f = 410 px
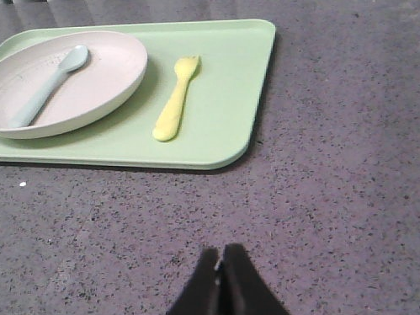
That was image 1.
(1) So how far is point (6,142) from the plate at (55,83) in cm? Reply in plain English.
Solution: roughly 9.3 cm
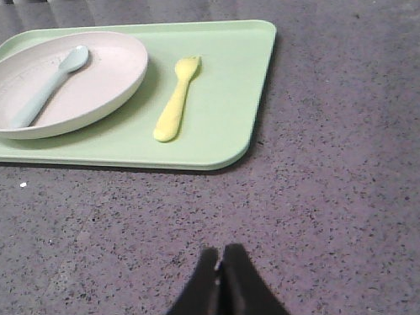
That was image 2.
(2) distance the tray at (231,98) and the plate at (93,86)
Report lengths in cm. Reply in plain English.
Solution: Close to 16.5 cm.
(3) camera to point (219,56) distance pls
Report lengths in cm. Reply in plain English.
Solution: About 49.2 cm.
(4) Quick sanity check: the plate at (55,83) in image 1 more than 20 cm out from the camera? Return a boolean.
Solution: True
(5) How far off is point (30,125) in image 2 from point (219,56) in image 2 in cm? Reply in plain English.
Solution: About 22.1 cm apart.
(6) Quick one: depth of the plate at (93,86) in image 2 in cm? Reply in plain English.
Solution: The plate at (93,86) in image 2 sits about 47.5 cm away.
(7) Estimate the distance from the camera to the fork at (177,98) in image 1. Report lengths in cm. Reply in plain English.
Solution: 42.7 cm or so.
